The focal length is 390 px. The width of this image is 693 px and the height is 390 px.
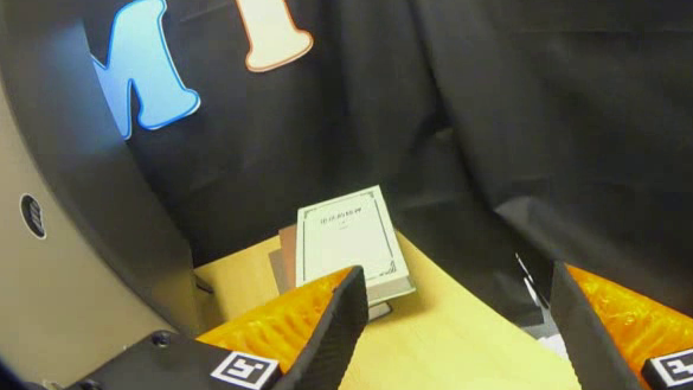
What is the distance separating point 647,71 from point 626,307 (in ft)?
1.874

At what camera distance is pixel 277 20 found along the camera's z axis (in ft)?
2.568

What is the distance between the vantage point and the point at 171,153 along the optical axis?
0.787 meters

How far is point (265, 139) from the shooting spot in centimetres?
87.3

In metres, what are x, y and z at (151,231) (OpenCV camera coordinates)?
(-0.316, 0.082, 0.554)

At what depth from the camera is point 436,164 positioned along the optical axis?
93.5cm

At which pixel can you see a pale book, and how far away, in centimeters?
(351, 243), 59.2 centimeters

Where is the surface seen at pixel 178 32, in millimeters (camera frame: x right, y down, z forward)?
(-390, -357, 704)

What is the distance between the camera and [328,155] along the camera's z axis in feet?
3.097

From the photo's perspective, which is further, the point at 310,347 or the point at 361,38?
the point at 361,38

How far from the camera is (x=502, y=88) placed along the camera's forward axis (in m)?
0.684

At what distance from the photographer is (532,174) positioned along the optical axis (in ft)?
2.403

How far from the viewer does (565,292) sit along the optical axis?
12.3 centimetres

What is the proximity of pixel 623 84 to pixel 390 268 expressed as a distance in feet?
1.651

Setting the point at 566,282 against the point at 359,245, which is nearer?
the point at 566,282

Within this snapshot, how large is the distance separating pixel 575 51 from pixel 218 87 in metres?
0.735

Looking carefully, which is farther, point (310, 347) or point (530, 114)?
point (530, 114)

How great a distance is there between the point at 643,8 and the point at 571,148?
0.333 m
